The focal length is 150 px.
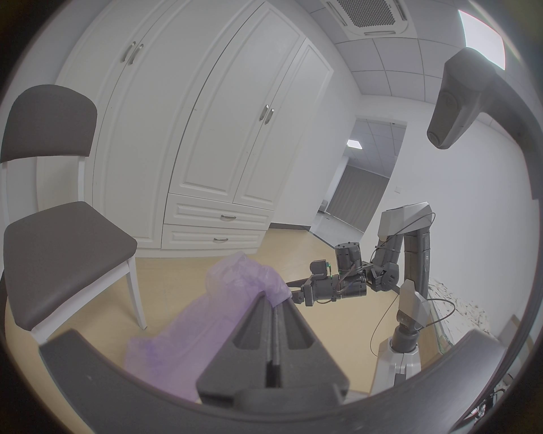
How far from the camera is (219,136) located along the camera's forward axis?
0.693 metres

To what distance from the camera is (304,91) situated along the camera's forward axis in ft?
2.733

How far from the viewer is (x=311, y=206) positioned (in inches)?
98.98

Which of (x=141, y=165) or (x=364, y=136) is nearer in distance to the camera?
(x=141, y=165)

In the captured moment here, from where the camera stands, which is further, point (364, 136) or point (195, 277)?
point (364, 136)

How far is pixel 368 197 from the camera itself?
18.061 ft

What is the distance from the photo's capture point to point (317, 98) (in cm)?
92.0

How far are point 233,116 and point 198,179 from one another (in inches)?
15.46

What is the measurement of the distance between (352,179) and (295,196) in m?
4.854

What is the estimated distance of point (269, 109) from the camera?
77.1 centimetres

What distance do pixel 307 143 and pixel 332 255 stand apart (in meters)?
1.634

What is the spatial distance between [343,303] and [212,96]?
5.520 ft

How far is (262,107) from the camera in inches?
29.27

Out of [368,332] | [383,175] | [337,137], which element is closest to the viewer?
[368,332]

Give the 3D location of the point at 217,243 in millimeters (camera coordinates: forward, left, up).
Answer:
(1013, 387, -184)

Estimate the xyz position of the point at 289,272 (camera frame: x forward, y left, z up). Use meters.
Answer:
(1.248, -0.161, -0.487)

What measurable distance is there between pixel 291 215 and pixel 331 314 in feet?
5.217

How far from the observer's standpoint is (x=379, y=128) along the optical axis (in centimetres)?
270.3

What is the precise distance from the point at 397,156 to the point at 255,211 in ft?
15.890

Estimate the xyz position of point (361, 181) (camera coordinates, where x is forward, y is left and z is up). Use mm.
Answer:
(5666, -3929, 1575)

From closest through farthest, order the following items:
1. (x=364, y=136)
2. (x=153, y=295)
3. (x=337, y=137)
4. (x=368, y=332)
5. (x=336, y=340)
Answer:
1. (x=153, y=295)
2. (x=336, y=340)
3. (x=368, y=332)
4. (x=337, y=137)
5. (x=364, y=136)

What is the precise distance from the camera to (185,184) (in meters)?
0.706

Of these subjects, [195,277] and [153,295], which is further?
[195,277]
